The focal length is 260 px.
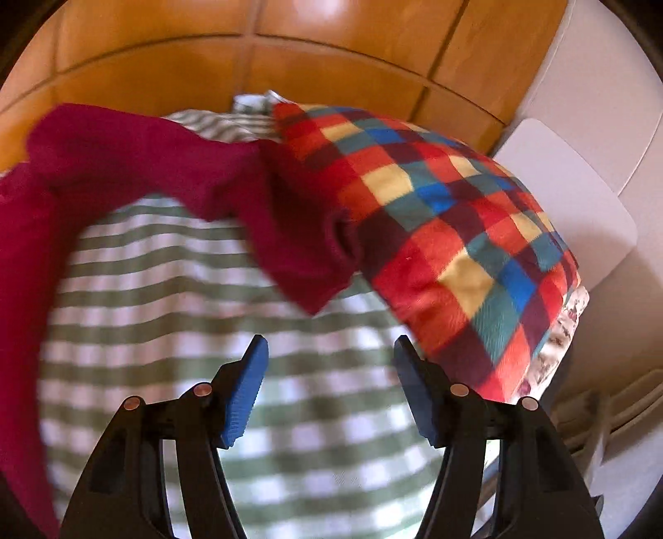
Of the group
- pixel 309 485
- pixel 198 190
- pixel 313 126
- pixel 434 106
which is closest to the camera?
pixel 309 485

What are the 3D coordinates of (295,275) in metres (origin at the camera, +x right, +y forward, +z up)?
(-0.028, 0.194, 0.001)

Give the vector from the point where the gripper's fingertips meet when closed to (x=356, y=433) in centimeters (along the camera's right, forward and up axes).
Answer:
(1.3, 0.4, -5.7)

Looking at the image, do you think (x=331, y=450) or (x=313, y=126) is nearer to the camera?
(x=331, y=450)

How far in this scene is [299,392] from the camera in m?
0.143

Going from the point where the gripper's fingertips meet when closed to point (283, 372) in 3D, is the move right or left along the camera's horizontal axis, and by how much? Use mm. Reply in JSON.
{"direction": "left", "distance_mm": 31}

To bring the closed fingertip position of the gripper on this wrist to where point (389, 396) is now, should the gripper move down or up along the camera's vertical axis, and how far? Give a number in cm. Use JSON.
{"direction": "down", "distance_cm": 4.2}

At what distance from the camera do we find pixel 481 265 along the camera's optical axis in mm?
184

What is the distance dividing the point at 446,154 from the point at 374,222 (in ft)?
0.639

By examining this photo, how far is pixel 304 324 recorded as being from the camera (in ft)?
0.574

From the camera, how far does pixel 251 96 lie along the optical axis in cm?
37.5

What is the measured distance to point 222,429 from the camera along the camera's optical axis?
0.062 meters

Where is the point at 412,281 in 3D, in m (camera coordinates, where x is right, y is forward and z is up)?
(0.059, 0.182, -0.003)

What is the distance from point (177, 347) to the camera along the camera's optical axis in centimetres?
13.9

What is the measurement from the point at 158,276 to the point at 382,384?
0.596 feet

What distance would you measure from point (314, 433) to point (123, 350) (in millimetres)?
137

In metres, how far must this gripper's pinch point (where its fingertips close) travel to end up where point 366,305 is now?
0.071

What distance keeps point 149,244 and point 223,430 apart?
0.188 meters

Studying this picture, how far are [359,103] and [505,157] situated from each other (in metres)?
0.572

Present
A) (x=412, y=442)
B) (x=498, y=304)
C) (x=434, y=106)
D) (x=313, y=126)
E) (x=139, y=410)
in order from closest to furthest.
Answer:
1. (x=139, y=410)
2. (x=412, y=442)
3. (x=498, y=304)
4. (x=313, y=126)
5. (x=434, y=106)

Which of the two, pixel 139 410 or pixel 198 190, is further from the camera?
pixel 198 190

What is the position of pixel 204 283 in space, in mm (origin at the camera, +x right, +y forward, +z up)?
(-97, 177, -5)

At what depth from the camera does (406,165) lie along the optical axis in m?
0.257

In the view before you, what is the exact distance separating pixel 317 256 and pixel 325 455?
0.143m

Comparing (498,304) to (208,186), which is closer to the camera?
(498,304)

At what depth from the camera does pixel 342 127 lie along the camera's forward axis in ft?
0.980

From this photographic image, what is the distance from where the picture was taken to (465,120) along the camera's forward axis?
560mm
